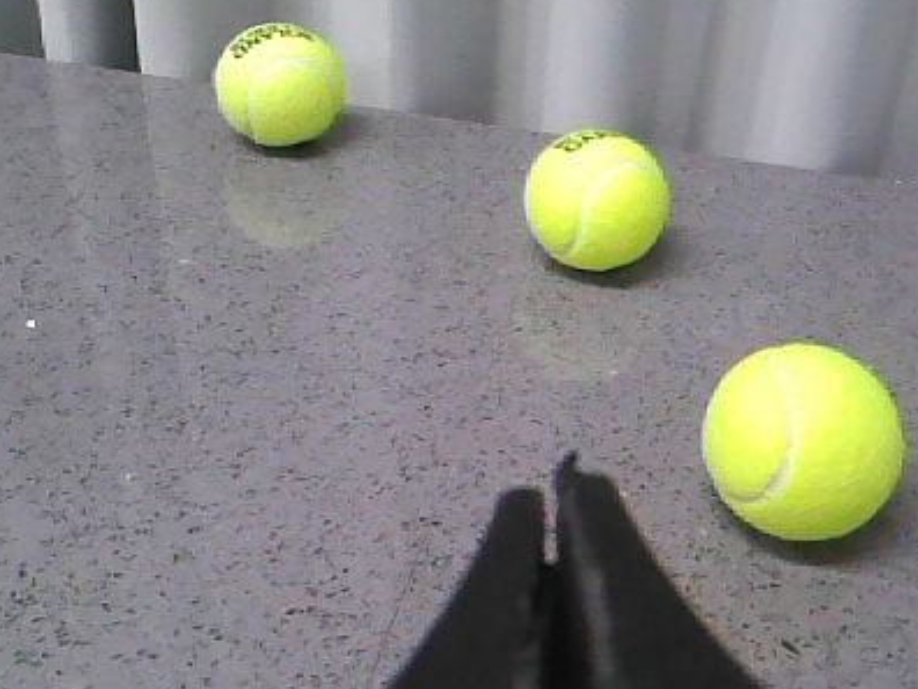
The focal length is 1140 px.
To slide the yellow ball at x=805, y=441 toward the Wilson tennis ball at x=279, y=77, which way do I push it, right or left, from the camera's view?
left

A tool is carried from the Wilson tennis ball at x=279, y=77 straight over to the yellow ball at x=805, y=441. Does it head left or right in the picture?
right

